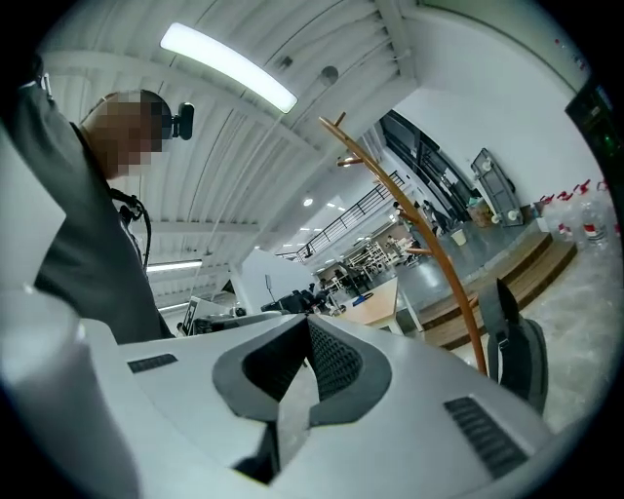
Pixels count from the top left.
**Question:** Compute the norm of the vector from the rack at <440, 254> to pixel <192, 263>.
**Answer:** 347 centimeters.

**Question:** Compute the norm of the vector from pixel <202, 151> to pixel <237, 120>.
**Answer:** 53 centimeters.

**Question:** Compute the norm of the vector from pixel <407, 151> to pixel <295, 117>.
**Answer:** 509 centimeters.

**Question:** Compute the norm of the vector from pixel <312, 134> to pixel <233, 175>.
**Answer:** 126 centimeters.

**Question:** How far is pixel <192, 263> from me, looking through this camera?
**Answer:** 248 centimeters.

**Question:** Looking at this photo, is the rack at <440, 254> or pixel <237, 120> farther from where the picture was taken?
**Answer:** Pixel <237, 120>.

**Question:** What's the depth of pixel <202, 151> in this frame?
**Answer:** 128 centimeters.

**Question:** depth from camera for pixel <312, 134>
**Answer:** 181 centimeters.

